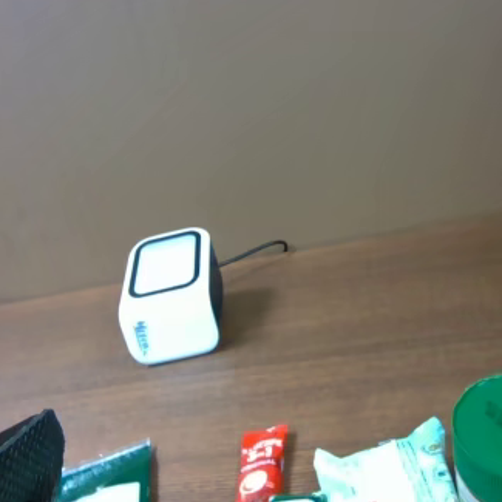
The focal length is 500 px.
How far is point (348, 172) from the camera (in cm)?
59.4
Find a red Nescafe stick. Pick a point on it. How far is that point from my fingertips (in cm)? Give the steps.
Where the fingertips would meet: at (302, 440), depth ≈ 9.5 cm
Red Nescafe stick: at (263, 444), depth ≈ 33.9 cm
Ahead = object depth − fingertip depth = 33.9 − 9.5 = 24.4 cm
Right of the fingertips ≈ -2.7 cm
Down from the fingertips ≈ 9.2 cm
Total distance = √(ahead² + right² + down²) = √(24.4² + (-2.7)² + 9.2²) = 26.2 cm
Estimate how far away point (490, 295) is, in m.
0.452
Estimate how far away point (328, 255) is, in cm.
60.5
